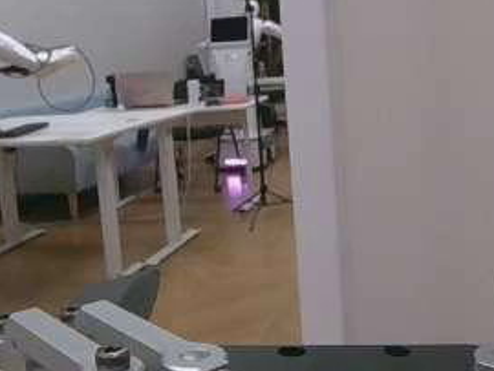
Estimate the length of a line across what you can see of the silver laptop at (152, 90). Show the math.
Real size ≈ 34.1 cm
Endpoints: (118, 90), (172, 90)
Size in the image = 172 − 118 = 54 px
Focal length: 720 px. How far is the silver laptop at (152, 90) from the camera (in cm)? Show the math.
Distance from the camera = focal length × real size ÷ size in the image = 720 × 34.1 ÷ 54 = 454.7 cm
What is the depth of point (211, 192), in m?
4.91
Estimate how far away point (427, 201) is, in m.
0.85
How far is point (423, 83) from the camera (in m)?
0.84
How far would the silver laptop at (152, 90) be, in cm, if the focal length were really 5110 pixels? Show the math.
Distance from the camera = focal length × real size ÷ size in the image = 5110 × 34.1 ÷ 54 = 3226.9 cm
